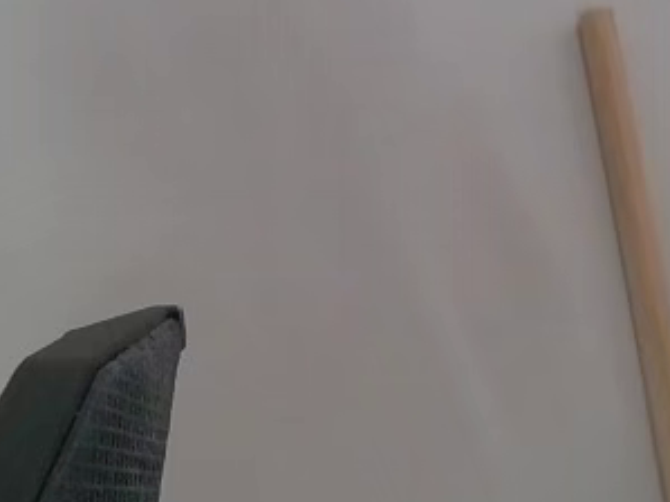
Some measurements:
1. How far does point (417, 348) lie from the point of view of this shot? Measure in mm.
Point (417, 348) sits about 184 millimeters away.
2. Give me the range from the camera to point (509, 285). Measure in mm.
194 millimeters or so.
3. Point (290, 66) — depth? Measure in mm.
Looks like 194 millimeters.
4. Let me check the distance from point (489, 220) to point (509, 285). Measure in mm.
Looks like 15 millimeters.
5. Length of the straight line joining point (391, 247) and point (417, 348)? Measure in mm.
Roughly 22 millimeters.
